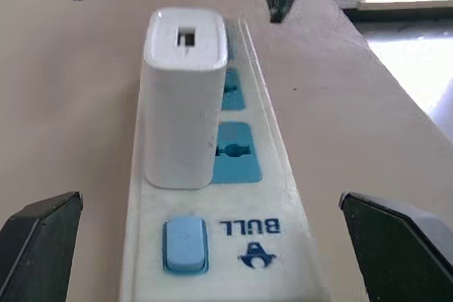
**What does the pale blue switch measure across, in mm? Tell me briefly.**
12 millimeters or so.

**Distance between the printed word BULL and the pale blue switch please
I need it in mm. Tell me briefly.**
Just about 21 millimeters.

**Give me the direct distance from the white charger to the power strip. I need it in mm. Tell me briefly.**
Roughly 47 millimeters in a straight line.

